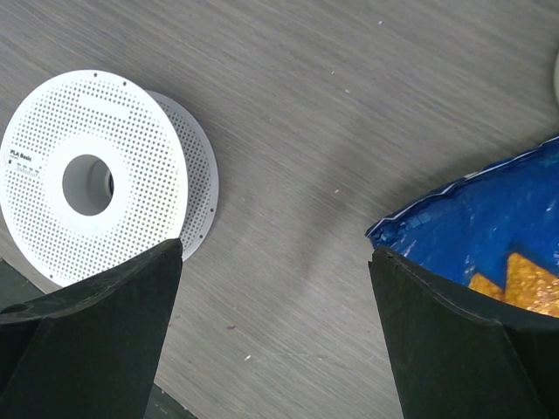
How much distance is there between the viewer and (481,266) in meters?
0.267

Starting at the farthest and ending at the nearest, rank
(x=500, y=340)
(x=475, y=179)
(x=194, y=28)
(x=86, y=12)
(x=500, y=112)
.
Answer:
(x=86, y=12), (x=194, y=28), (x=500, y=112), (x=475, y=179), (x=500, y=340)

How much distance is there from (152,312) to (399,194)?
0.247 m

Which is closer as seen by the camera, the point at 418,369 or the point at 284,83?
the point at 418,369

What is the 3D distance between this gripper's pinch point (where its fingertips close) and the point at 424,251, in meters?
0.159

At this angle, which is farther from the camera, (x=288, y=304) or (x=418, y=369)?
(x=288, y=304)

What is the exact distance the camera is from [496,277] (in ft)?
0.882

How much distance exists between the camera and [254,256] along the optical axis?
1.120ft

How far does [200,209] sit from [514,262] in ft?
0.921

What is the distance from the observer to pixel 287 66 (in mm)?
319

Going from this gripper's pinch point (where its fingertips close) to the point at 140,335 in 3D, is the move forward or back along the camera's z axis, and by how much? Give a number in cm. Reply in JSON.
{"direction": "back", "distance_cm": 4.2}

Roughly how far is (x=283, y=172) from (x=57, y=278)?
0.233m

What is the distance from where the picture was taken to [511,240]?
265 millimetres

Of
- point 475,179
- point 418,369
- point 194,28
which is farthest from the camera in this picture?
point 194,28

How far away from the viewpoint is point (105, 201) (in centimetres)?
34.7

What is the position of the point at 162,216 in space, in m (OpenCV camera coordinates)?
(-0.099, 0.006, 0.286)

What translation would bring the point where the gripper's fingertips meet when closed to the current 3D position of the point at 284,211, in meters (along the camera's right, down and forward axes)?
(0.006, -0.016, 0.182)

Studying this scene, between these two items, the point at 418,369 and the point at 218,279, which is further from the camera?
the point at 218,279

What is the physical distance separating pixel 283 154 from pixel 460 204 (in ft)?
0.520

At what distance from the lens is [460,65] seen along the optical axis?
28.7cm

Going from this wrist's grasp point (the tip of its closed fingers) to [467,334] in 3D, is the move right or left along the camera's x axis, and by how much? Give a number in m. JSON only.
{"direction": "right", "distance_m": 0.043}

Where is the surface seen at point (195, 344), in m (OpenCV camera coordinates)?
(-0.092, 0.145, 0.364)

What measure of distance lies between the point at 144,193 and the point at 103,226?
0.052 meters

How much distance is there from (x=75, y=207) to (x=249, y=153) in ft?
0.550

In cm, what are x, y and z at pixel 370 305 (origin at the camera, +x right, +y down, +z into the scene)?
(8.4, 9.0, 32.0)

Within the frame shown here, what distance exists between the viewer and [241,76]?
1.081ft

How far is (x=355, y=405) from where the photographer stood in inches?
13.04
